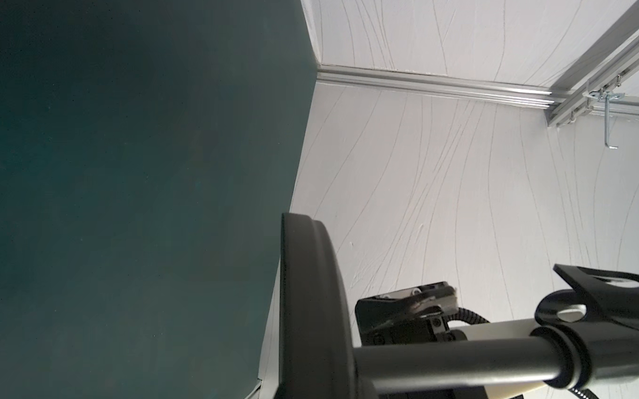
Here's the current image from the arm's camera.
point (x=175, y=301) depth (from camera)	345mm.
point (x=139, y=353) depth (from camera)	298mm.
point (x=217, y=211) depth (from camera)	407mm.
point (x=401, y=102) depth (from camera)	812mm.
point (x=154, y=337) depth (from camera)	316mm.
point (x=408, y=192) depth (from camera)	755mm.
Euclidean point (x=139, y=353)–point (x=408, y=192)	617mm.
